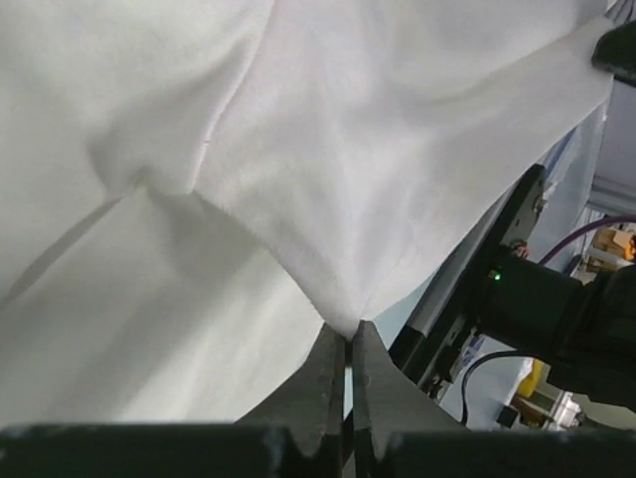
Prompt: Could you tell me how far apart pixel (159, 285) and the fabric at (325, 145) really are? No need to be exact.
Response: ~57 mm

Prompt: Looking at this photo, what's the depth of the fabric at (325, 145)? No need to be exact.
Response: ~147 mm

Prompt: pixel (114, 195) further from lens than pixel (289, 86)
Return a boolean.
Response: false

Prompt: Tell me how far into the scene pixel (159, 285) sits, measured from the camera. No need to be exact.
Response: ~131 mm

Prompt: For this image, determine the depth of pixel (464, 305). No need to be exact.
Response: ~351 mm

